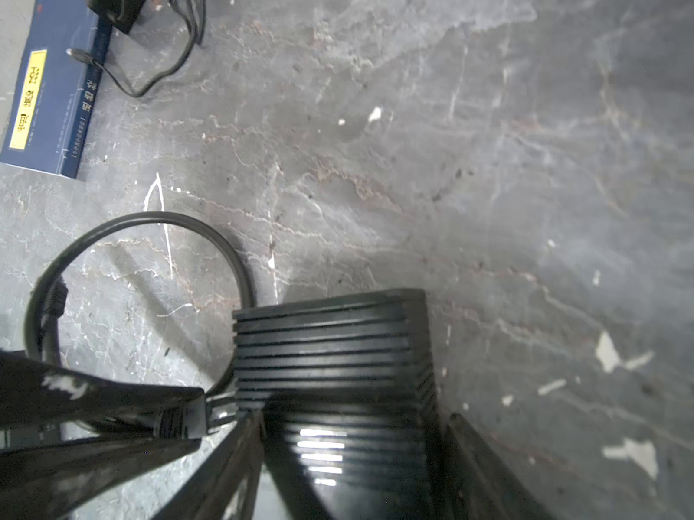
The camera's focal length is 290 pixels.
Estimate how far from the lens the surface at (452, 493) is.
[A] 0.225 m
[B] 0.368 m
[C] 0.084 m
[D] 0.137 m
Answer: C
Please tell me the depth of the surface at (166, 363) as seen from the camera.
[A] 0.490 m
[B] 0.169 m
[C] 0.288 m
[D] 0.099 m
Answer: B
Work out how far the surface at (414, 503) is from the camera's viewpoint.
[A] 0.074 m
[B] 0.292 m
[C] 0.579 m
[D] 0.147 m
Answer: A
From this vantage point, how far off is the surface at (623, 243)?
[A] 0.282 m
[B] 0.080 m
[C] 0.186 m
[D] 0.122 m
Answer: B
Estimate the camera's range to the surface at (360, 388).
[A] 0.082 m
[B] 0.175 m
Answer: A
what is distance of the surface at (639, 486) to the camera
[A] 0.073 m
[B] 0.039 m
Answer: A
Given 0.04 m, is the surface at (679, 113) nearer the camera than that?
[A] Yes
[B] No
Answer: B
